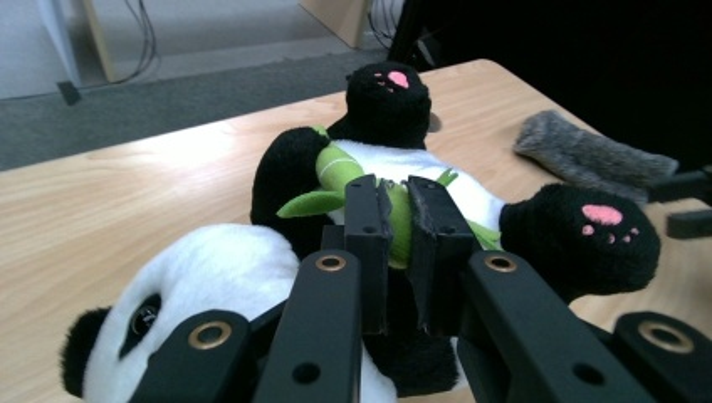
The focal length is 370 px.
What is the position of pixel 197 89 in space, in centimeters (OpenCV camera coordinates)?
(-62.7, -44.2, 143.2)

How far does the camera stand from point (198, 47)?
1605 mm

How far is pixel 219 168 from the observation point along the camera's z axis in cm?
32.8

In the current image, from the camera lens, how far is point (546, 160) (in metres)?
0.421

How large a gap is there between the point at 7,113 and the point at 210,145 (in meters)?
1.271

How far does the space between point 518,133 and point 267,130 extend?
32.0 cm

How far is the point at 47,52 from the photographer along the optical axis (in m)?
1.360

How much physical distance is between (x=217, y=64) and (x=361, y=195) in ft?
5.569

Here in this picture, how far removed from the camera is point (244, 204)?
30.8cm

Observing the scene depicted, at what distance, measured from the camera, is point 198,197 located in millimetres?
302

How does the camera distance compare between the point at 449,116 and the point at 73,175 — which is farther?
the point at 449,116

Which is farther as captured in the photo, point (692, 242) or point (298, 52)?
point (298, 52)

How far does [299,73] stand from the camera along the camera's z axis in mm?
1681

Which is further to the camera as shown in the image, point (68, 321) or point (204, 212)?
point (204, 212)

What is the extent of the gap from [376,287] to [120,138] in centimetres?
136.6

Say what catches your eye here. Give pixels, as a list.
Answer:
- green scarf (336,165)

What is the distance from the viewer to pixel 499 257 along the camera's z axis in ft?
0.246

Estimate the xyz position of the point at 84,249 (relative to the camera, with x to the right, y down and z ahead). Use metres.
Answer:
(-0.189, 0.033, 0.252)
